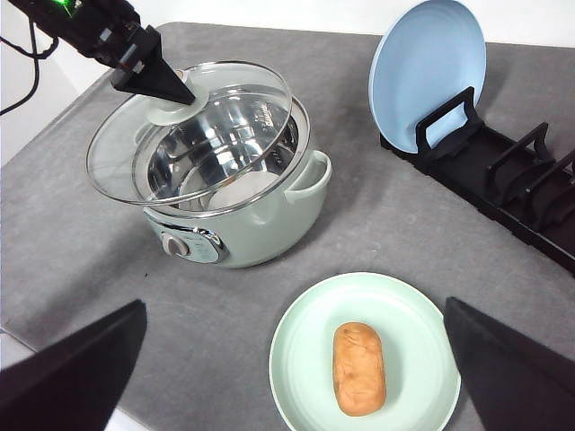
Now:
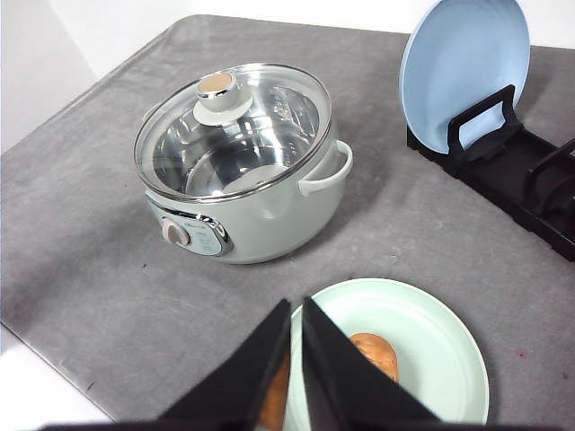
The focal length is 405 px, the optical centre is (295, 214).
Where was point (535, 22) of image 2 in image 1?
[492, 21]
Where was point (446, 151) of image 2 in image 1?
[415, 150]
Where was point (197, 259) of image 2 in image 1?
[195, 265]
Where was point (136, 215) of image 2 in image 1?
[132, 227]
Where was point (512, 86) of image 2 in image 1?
[472, 88]
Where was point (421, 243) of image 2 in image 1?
[398, 237]
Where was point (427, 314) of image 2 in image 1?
[405, 301]
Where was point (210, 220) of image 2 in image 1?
[206, 232]
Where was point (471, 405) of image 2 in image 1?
[447, 377]
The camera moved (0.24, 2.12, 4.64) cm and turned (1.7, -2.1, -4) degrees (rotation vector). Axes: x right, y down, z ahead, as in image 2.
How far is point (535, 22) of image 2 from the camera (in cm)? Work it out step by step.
In image 1: (492, 21)
Lens distortion: small
With the camera's turn undone = (492, 21) rotated by (-1.7, 2.1, 4) degrees = (521, 47)
Shift in y = 47 - 22 = 25 px
Pixels from centre = 47 - 214 = -167 px
Depth = (focal length × move down - pixels from centre × move ahead) / shift = (405 × 2.12 - (-167) × 4.64) / 25 = (858.6 - (-774.88)) / 25 = 1633.48 / 25 = 65.3 cm
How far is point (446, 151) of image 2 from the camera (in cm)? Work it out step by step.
In image 1: (415, 150)
Lens distortion: small
With the camera's turn undone = (415, 150) rotated by (-1.7, 2.1, 4) degrees = (435, 171)
Shift in y = 171 - 151 = 20 px
Pixels from centre = 171 - 214 = -43 px
Depth = (focal length × move down - pixels from centre × move ahead) / shift = (405 × 2.12 - (-43) × 4.64) / 20 = (858.6 - (-199.52)) / 20 = 1058.12 / 20 = 52.9 cm
